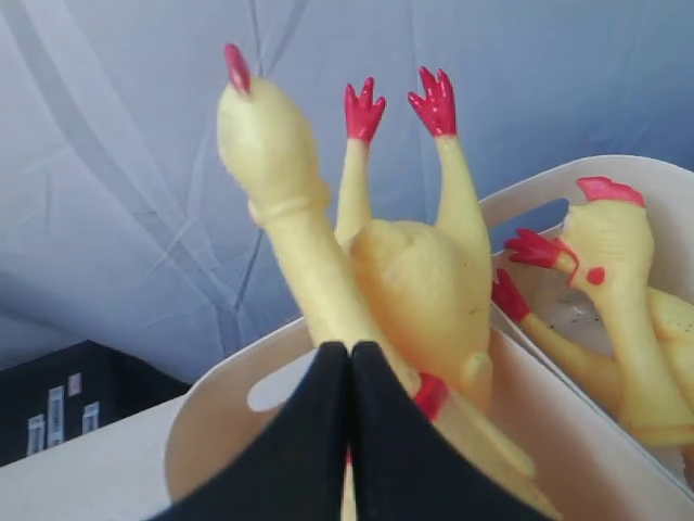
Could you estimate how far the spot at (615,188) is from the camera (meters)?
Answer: Around 0.344 meters.
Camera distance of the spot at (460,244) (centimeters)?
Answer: Around 26.8 centimeters.
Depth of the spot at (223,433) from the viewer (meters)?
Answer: Around 0.301 meters.
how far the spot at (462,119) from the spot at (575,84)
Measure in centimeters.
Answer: Around 12.9 centimeters.
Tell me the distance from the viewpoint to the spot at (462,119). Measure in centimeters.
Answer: Around 54.2 centimeters.
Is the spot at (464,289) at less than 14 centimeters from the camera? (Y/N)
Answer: N.
